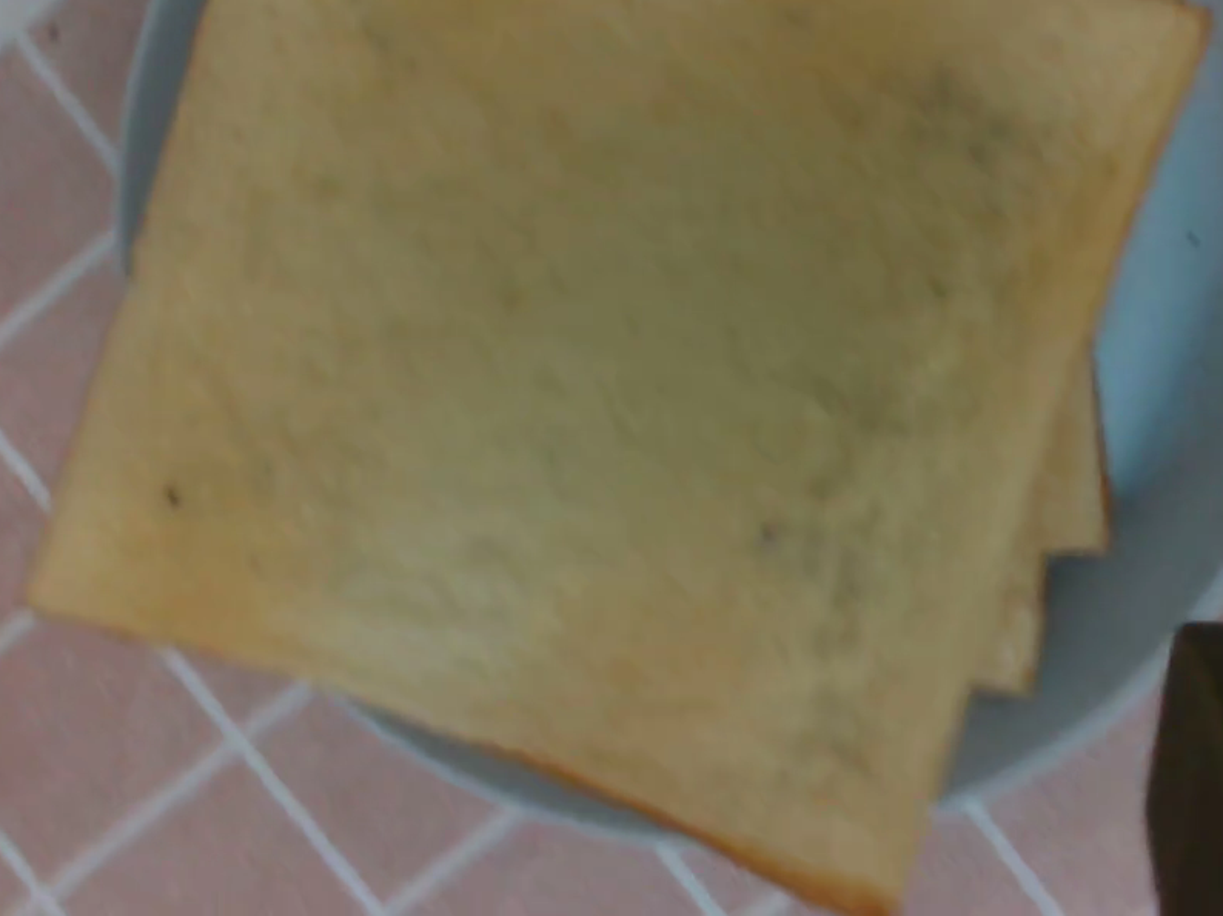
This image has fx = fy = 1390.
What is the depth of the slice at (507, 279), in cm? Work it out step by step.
Actual span ≈ 12.8 cm
Edge pixels: (165, 157), (1032, 466)
Span in pixels = √((1032 - 165)² + (466 - 157)²) = 920 px
Distance = focal length × actual span / span in pixels = 1390 × 12.8 / 920 = 19.3 cm
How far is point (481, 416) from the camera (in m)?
0.19
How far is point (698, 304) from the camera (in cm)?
19.7
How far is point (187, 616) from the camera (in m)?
0.19
